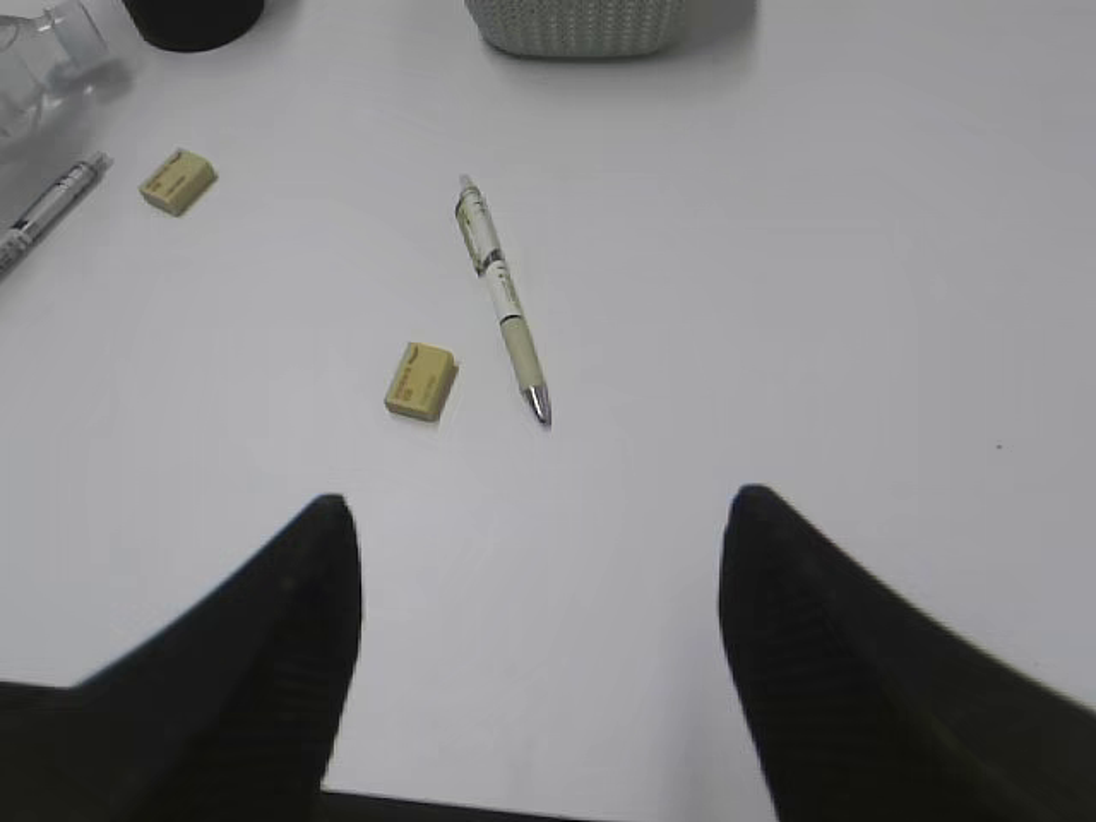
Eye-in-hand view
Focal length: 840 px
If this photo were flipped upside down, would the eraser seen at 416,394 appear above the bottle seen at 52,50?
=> yes
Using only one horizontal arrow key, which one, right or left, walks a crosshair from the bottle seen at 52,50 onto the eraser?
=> right
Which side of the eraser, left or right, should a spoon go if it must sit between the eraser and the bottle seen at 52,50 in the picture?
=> left
